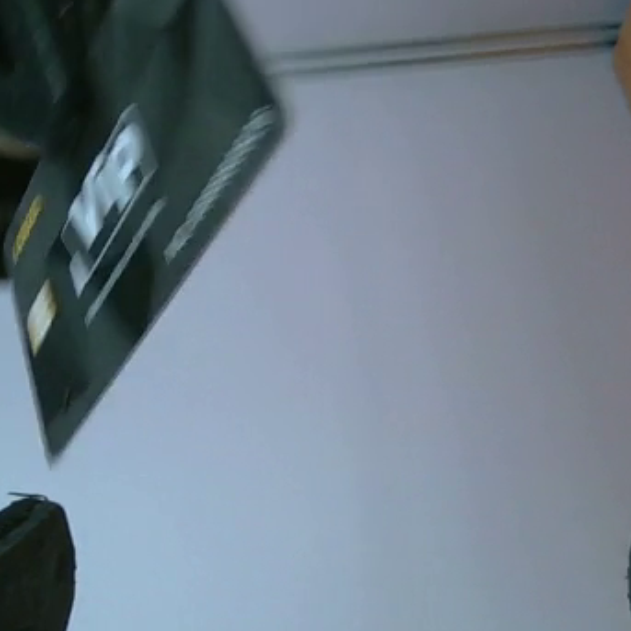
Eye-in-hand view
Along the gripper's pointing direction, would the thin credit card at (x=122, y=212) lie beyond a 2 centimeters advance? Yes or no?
Yes

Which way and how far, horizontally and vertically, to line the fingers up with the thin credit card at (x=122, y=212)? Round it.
Roughly 4 centimeters left and 3 centimeters up.

